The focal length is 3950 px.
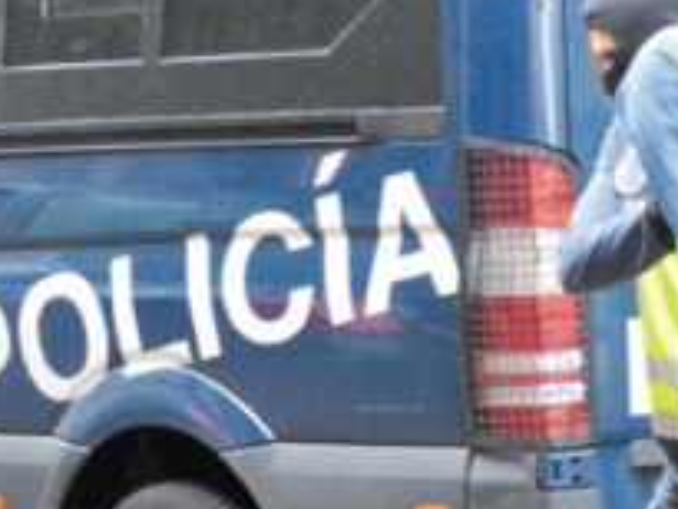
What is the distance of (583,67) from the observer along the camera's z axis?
7528mm

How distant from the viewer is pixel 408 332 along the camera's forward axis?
7692 mm

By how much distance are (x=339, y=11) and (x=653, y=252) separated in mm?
1516

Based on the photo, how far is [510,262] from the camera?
297 inches

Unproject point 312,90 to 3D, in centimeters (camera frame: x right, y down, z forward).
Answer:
(-5, -33, 795)

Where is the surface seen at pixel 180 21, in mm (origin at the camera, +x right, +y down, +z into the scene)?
(-333, -489, 8268)

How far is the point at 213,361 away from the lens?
8083mm

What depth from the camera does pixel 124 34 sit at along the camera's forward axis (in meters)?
8.39

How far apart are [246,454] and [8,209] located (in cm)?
92

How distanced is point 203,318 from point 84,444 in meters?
0.47

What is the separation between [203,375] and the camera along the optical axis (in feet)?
26.6

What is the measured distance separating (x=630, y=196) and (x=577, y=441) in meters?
0.79

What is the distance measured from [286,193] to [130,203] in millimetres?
468

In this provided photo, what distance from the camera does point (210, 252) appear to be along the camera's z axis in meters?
8.09

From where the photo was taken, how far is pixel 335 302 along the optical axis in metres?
7.83

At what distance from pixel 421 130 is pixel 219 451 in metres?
0.84

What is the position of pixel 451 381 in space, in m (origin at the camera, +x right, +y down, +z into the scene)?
(0.22, 0.25, 7.64)

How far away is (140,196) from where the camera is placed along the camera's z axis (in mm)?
8245
